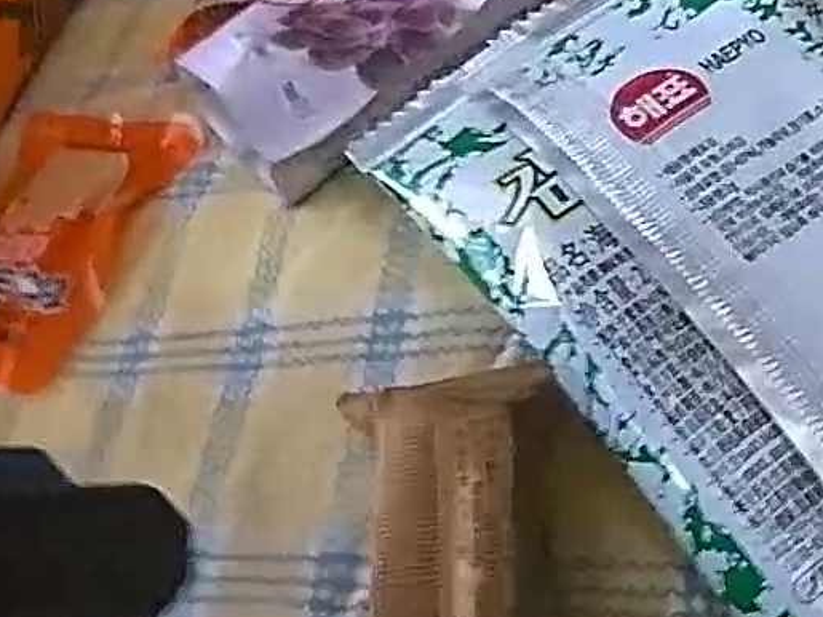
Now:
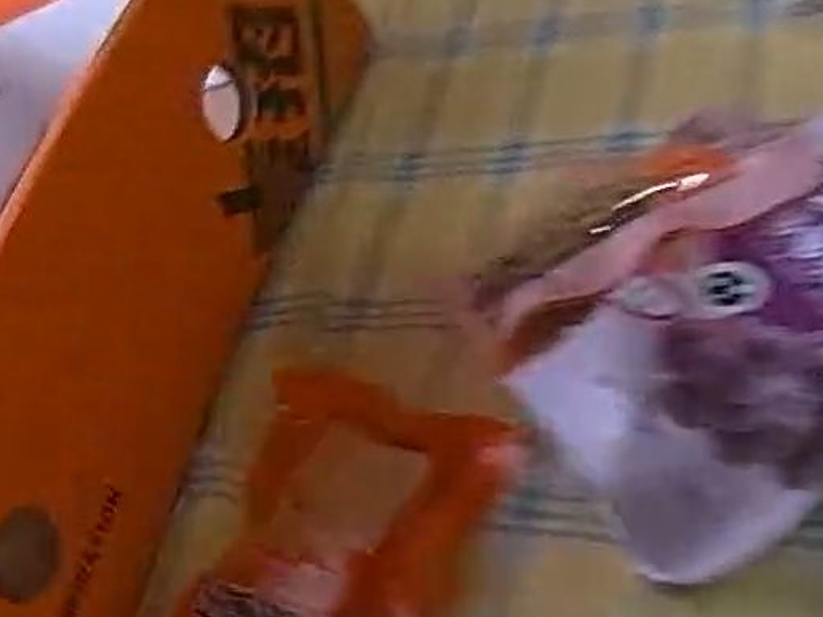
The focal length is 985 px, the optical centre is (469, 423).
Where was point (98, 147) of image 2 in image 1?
out of view
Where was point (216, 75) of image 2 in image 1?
out of view
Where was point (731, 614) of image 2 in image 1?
[346, 216]
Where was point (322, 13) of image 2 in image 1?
out of view
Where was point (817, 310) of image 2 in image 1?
out of view
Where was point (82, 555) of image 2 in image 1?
out of view
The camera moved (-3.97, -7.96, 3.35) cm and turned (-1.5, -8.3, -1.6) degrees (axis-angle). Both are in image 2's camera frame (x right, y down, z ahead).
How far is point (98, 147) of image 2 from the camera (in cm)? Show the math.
Match in image 1: out of view, so can't triangulate
Depth by eye ≈ 19.1 cm
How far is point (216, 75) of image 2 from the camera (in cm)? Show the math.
Match in image 1: out of view, so can't triangulate
Depth by eye ≈ 22.2 cm
